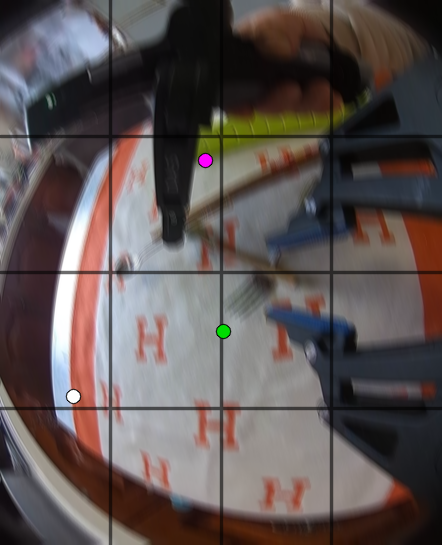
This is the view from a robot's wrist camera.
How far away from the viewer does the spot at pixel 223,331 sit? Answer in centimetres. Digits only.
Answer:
17.9
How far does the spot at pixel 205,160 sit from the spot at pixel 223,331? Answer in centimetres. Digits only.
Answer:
21.6
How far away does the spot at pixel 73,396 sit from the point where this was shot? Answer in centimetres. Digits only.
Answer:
24.3
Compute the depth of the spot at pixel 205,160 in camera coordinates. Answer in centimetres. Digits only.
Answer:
24.9
